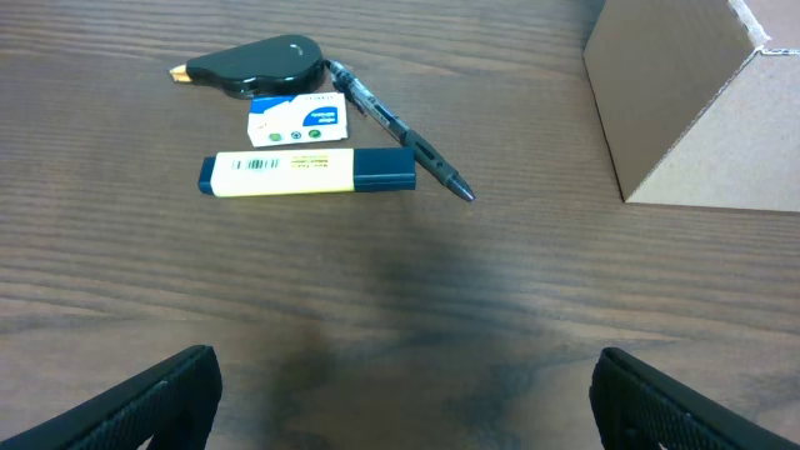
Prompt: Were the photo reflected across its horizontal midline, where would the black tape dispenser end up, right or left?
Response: Left

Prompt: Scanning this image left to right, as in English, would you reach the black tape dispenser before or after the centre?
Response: Before

